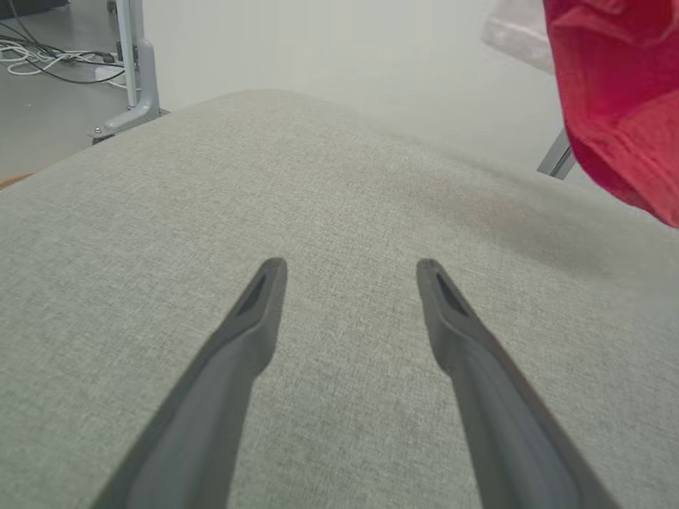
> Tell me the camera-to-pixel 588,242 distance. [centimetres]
About 29.7 cm.
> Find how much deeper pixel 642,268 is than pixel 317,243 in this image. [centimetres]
About 5.1 cm.
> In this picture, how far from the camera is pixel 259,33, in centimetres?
About 76.9 cm.
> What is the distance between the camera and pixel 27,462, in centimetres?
About 13.1 cm.
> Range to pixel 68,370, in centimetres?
About 15.7 cm.
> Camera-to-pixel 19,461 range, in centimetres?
About 13.0 cm.
